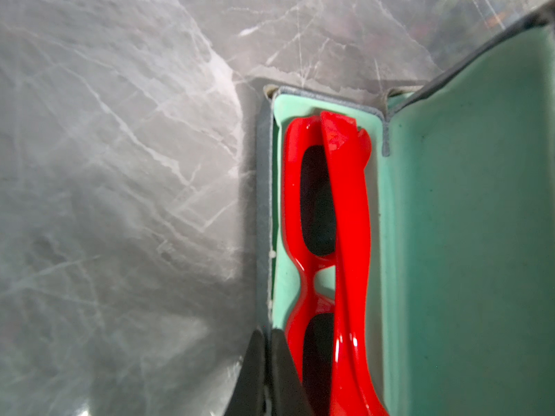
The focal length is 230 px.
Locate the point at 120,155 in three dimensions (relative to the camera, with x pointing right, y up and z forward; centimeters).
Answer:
(-6.0, 1.9, 8.8)

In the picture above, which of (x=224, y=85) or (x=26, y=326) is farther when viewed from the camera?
(x=224, y=85)

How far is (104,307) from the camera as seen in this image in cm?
8.3

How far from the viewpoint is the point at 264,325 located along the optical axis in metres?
0.10

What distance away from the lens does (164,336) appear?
90 mm

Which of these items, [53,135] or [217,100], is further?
[217,100]

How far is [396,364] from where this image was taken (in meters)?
0.11

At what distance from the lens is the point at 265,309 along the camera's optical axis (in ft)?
0.31

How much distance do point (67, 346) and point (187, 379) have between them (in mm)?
43

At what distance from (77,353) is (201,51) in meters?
0.12

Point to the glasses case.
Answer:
(472, 216)

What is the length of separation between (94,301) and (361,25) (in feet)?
0.62

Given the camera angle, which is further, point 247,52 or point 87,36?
point 247,52

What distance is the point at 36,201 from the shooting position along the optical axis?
77mm

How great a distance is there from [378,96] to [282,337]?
0.451 ft

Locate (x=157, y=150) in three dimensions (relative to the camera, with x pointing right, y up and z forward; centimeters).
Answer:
(-4.8, 2.2, 9.3)

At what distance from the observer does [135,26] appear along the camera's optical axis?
92mm

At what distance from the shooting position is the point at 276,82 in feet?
0.38
